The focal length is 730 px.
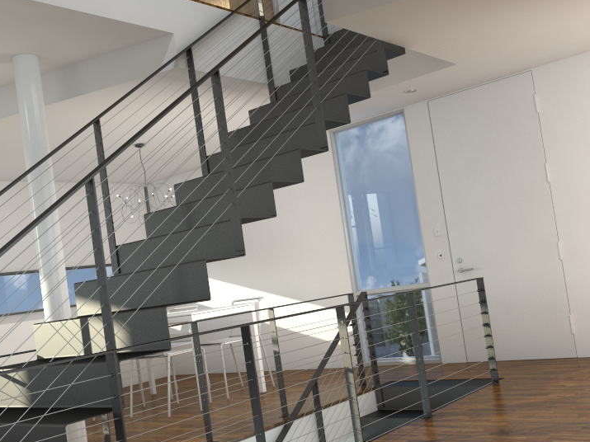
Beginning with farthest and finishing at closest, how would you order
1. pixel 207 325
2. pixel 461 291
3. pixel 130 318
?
pixel 207 325 > pixel 461 291 > pixel 130 318

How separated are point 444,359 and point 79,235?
12.8ft

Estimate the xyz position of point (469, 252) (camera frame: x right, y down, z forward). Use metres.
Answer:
(1.41, 0.26, 5.95)

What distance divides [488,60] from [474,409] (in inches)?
97.5

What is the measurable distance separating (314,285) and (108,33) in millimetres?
3442

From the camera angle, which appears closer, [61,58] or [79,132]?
[79,132]

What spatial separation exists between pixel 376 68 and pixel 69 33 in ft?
5.86

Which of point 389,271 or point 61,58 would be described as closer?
point 61,58

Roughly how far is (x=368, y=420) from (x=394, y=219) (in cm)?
198

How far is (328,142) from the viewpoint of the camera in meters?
6.79

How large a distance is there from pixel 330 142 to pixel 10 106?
2948 millimetres

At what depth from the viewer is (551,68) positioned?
5.52 meters

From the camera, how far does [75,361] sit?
2830mm

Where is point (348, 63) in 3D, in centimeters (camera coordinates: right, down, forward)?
(33, -98, 457)

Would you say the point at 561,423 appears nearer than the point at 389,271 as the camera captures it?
Yes

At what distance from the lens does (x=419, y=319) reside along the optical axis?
20.8ft

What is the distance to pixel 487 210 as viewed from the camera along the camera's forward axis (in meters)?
5.84

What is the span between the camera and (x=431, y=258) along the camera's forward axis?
6158 millimetres

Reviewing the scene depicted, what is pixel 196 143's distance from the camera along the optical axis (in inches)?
259

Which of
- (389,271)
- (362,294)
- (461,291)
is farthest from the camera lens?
(389,271)

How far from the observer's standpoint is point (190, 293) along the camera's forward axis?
3.03 meters

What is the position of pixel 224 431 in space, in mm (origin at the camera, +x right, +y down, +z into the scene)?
(-437, 1299, 4458)

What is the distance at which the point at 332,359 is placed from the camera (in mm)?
6816
